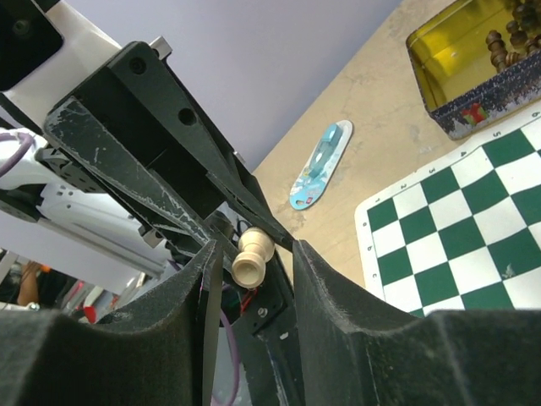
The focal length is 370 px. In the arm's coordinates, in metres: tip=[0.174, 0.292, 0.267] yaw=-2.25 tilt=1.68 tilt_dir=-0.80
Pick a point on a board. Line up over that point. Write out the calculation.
Board: pixel (484, 234)
Spot straight below the gripper: (257, 246)
Offset right in the image ≈ 0.044 m
Offset up in the image ≈ 0.136 m
Image right, in the arm's axes = (cos(yaw), sin(yaw)) = (cos(-2.25), sin(-2.25)) = (-0.628, -0.778)
Image up, in the arm's axes = (-sin(yaw), cos(yaw)) = (0.778, -0.628)
Move = offset right × image right + offset up × image up = 0.044 × (-0.628, -0.778) + 0.136 × (0.778, -0.628) = (0.078, -0.120) m
Goal = tip + move = (0.174, 0.292) + (0.078, -0.120) = (0.252, 0.172) m
Length of the move = √(0.078² + (-0.120)²) = 0.143 m
Lined up before the move (within 0.02 m)? 0.143 ≥ 0.02, so no
